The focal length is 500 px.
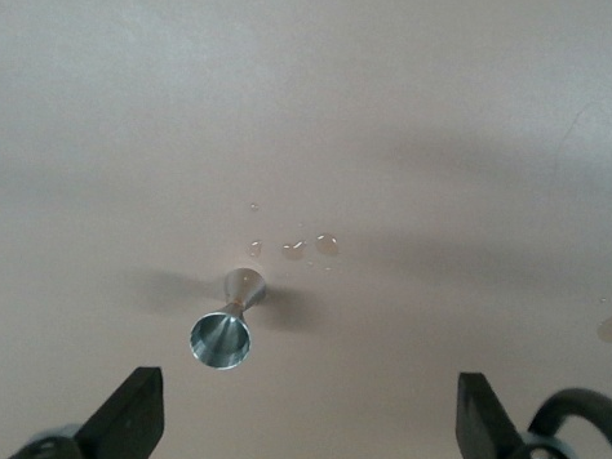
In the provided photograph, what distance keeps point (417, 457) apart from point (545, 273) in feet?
0.802

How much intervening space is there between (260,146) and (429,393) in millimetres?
313

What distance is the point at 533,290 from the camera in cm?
49.8

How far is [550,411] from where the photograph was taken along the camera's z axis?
0.474 meters

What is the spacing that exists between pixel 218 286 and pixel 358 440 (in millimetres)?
227

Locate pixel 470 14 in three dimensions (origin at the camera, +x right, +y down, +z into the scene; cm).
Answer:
(14.9, -19.5, 43.4)

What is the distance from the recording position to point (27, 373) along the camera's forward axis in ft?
1.795

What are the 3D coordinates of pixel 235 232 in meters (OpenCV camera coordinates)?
(-0.068, 0.003, 0.497)

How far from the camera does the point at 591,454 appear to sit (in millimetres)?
542

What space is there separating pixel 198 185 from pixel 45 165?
0.477ft

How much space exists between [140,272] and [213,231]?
87mm

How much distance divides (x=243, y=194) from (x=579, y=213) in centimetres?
33.0

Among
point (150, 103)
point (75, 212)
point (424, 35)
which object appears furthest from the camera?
point (75, 212)

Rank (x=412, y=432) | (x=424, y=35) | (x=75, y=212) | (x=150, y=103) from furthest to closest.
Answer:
(x=412, y=432) > (x=75, y=212) > (x=150, y=103) > (x=424, y=35)

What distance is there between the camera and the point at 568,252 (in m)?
0.486

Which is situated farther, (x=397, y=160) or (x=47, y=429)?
(x=47, y=429)

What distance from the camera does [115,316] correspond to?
20.71 inches

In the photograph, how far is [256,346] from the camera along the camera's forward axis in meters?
0.527

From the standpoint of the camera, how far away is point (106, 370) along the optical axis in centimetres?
54.2

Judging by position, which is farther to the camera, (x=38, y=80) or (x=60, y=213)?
(x=60, y=213)

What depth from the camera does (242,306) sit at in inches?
18.21

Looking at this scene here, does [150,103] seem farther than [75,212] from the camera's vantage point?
No

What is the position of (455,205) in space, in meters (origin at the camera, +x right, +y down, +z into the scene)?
(0.146, -0.024, 0.480)
